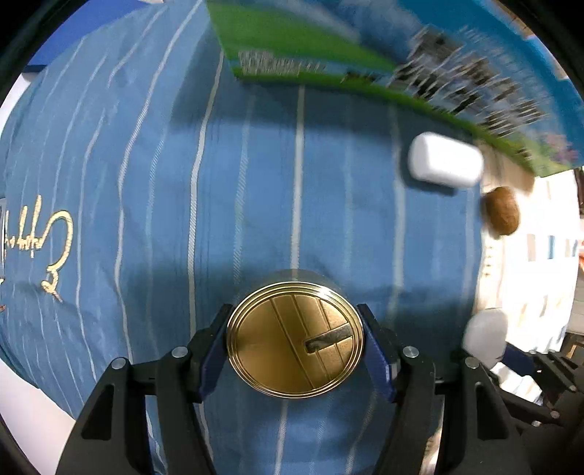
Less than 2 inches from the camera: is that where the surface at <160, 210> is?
no
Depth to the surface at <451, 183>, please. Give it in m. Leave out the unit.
0.107
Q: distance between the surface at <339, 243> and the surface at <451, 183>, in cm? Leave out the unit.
8.0
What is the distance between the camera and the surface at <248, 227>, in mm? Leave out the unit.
122
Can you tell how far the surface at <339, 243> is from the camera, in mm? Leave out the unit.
123
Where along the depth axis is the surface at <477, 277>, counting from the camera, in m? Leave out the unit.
0.123
